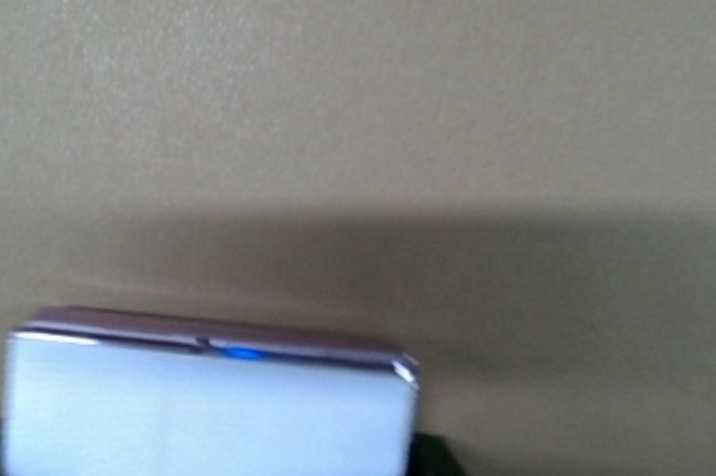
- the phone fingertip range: 0.04 meters.
